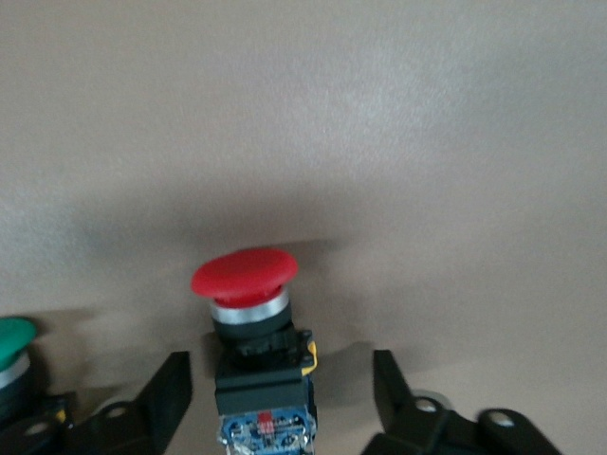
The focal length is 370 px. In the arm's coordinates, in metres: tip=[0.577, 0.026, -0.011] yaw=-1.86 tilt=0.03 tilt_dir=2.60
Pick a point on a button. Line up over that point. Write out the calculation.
Button: pixel (248, 313)
Going straight down, the gripper lands at: (281, 362)
Error right in the picture ≈ -0.009 m
Error up in the picture ≈ 0.033 m
Picture right, in the arm's axes = (cos(yaw), sin(yaw)) = (cos(-1.86), sin(-1.86)) = (-0.285, -0.958)
Picture up, in the arm's axes = (-sin(yaw), cos(yaw)) = (0.958, -0.285)
Move = error right × picture right + error up × picture up = -0.009 × (-0.285, -0.958) + 0.033 × (0.958, -0.285) = (0.034, -0.001) m
Target = tip + move = (0.577, 0.026) + (0.034, -0.001) = (0.611, 0.025) m
Distance to move = √(0.034² + (-0.001)²) = 0.034 m
Lined up before moving (within 0.02 m)? 0.034 ≥ 0.02, so no
